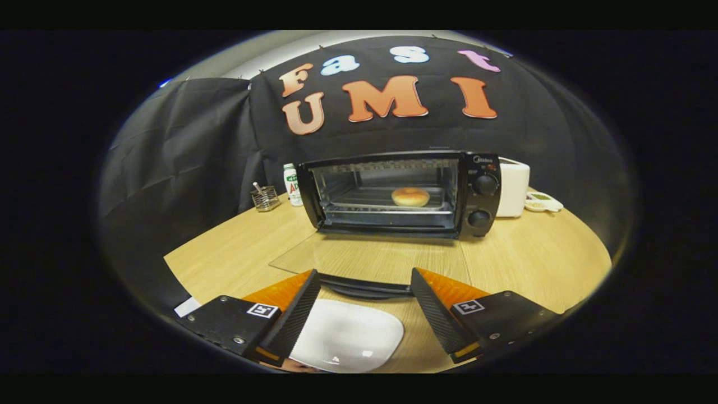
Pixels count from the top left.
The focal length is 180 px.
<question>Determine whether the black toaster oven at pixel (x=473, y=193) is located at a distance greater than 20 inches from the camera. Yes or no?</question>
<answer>no</answer>
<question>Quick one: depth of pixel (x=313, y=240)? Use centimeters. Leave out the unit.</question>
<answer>39.0</answer>
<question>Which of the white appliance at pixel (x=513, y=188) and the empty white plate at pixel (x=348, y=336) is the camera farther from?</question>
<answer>white appliance</answer>
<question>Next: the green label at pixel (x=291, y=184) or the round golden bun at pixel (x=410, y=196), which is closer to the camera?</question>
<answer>round golden bun</answer>
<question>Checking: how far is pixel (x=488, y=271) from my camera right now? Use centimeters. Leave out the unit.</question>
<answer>20.8</answer>
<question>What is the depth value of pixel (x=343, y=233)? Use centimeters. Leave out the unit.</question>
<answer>37.6</answer>
